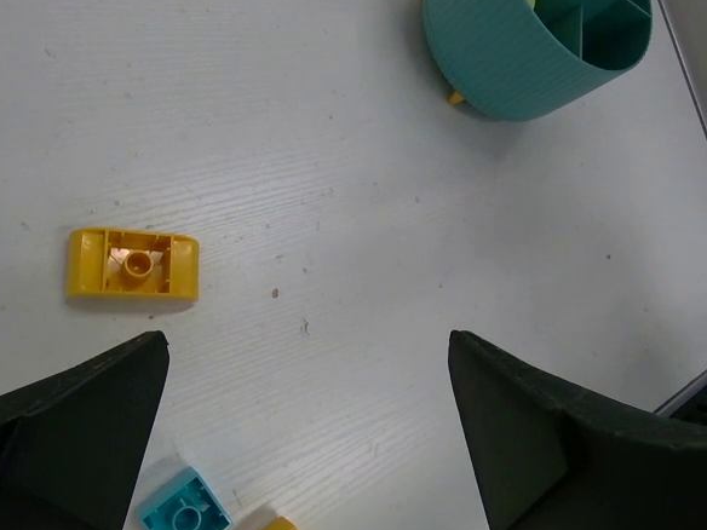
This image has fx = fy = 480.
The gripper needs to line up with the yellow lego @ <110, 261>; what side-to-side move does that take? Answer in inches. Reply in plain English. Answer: Maybe 3.8 inches left.
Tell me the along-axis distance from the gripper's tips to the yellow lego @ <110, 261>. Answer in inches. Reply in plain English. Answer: Roughly 2.8 inches.
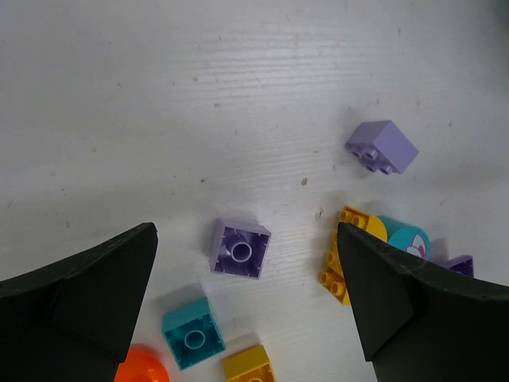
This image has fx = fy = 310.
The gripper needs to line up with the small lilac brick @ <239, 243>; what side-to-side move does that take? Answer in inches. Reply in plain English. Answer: Maybe 0.2 inches left.
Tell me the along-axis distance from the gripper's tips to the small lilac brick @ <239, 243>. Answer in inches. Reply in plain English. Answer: Roughly 0.7 inches.
